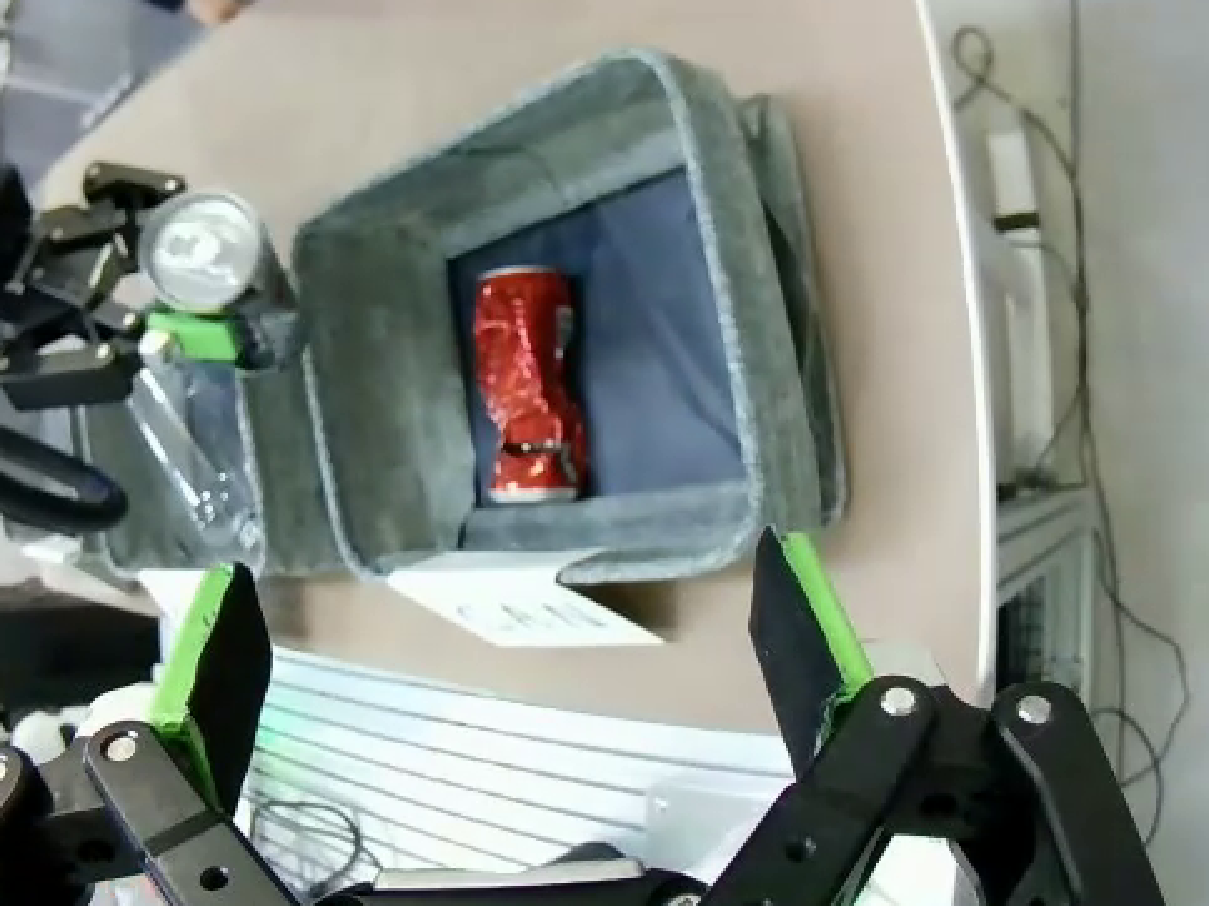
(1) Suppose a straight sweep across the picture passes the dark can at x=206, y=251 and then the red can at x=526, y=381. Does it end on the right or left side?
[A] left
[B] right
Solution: [B]
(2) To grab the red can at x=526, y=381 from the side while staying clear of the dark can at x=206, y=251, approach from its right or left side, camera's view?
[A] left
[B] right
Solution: [B]
